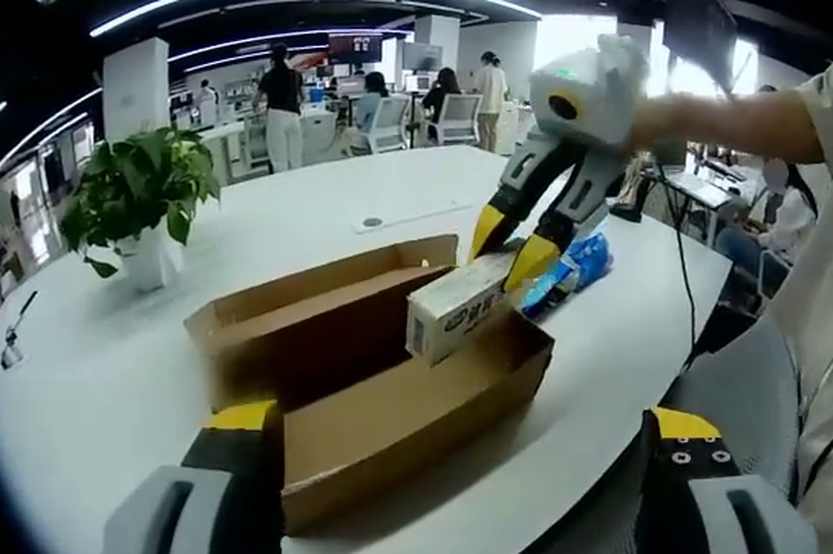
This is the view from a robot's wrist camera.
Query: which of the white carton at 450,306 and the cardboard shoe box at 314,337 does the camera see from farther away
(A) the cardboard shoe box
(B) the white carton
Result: A
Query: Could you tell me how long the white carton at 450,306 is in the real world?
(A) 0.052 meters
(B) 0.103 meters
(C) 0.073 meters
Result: B
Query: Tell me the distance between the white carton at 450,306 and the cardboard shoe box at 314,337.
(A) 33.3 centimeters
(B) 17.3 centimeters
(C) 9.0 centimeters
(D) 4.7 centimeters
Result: B
